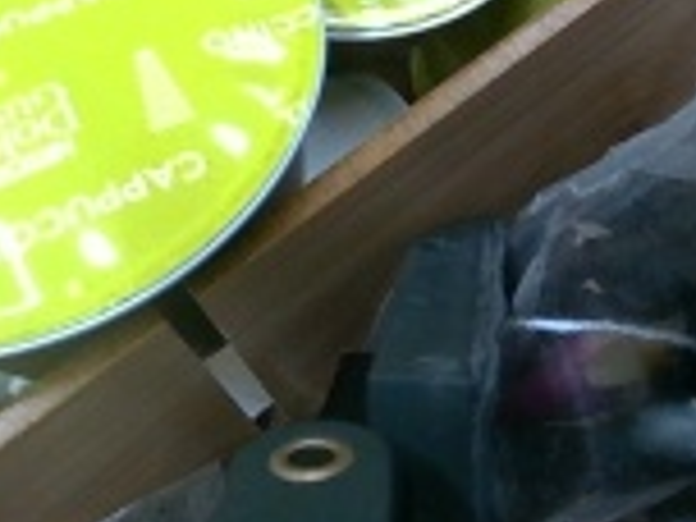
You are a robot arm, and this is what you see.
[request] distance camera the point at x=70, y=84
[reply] The depth is 3.5 in.
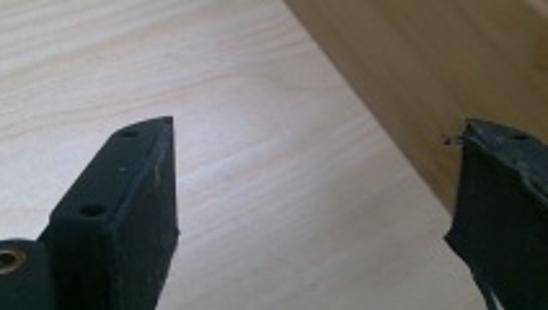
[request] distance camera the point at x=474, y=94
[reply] The depth is 5.3 in.
